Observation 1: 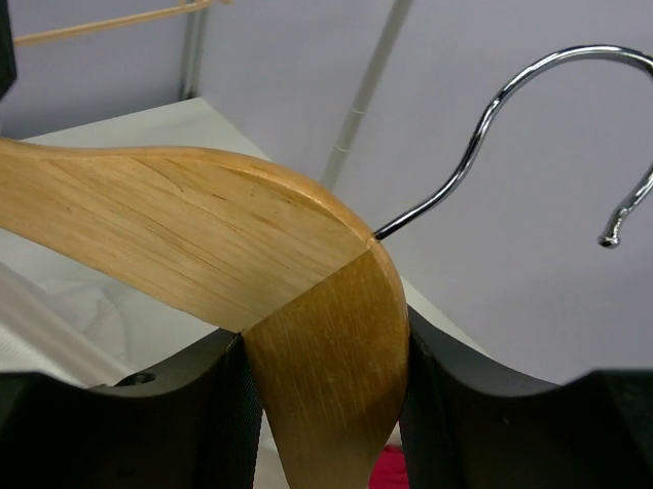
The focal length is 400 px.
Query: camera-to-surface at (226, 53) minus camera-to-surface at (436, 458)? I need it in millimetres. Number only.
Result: 789
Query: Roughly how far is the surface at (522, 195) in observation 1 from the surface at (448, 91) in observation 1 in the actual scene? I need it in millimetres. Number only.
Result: 201
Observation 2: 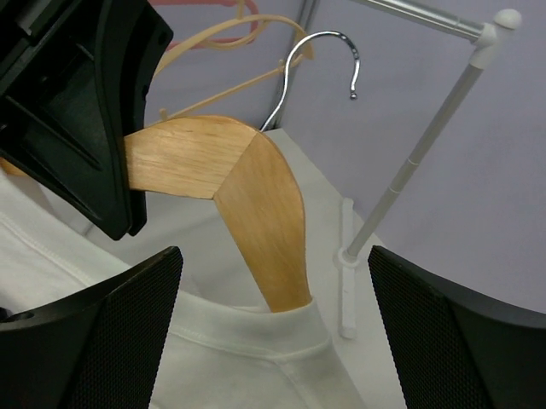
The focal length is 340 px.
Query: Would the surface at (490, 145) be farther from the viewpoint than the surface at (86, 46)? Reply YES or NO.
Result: YES.
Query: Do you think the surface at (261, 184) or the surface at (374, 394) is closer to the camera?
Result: surface at (261, 184)
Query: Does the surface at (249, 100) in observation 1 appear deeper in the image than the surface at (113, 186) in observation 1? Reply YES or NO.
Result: YES.
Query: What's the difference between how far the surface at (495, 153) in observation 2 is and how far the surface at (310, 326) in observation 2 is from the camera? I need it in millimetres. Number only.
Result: 394
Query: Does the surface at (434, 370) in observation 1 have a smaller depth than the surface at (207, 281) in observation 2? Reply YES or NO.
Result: YES.
